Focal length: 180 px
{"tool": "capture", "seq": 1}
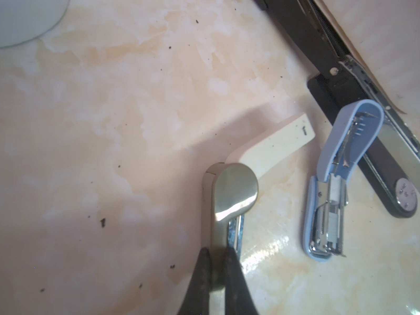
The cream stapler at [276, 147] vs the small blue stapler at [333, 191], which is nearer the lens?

The cream stapler

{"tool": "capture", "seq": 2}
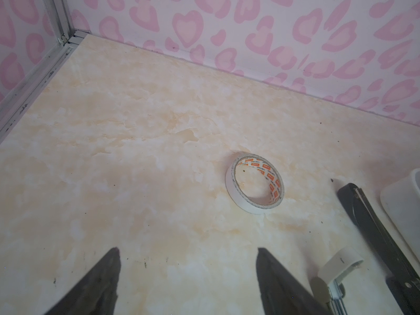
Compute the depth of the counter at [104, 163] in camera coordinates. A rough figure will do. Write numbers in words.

Two hundred forty-nine millimetres

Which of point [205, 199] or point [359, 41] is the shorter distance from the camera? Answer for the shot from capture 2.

Point [205, 199]

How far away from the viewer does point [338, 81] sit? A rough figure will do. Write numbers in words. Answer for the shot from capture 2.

Five hundred thirty-nine millimetres

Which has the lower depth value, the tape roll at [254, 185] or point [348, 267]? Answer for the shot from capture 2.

Point [348, 267]

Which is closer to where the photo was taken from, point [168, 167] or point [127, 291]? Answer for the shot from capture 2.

Point [127, 291]

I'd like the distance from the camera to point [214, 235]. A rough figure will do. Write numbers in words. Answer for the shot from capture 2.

Two hundred fifty-two millimetres

